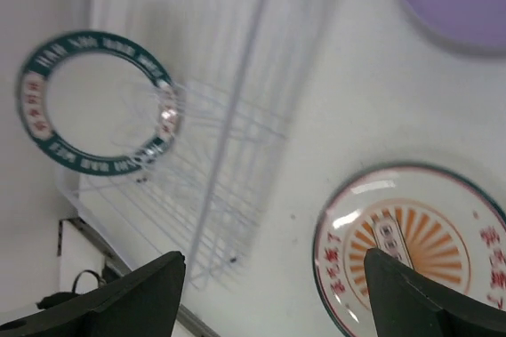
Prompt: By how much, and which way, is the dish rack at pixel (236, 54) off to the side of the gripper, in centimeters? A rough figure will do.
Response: left by 5

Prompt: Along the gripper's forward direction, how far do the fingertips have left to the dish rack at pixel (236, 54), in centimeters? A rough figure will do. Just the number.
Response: 33

